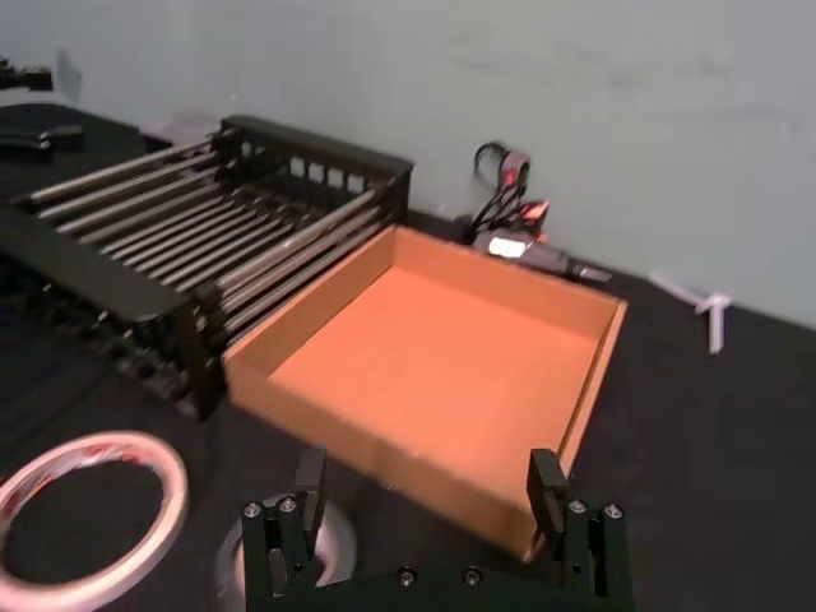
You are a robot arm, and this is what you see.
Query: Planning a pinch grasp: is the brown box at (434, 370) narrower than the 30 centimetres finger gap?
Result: Yes.
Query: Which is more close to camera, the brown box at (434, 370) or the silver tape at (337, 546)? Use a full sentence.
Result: Between the brown box at (434, 370) and the silver tape at (337, 546), the one more in the foreground is the silver tape.
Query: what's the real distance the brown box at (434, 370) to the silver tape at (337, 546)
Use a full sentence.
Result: Going straight from the brown box at (434, 370) to the silver tape at (337, 546) covers 0.142 metres.
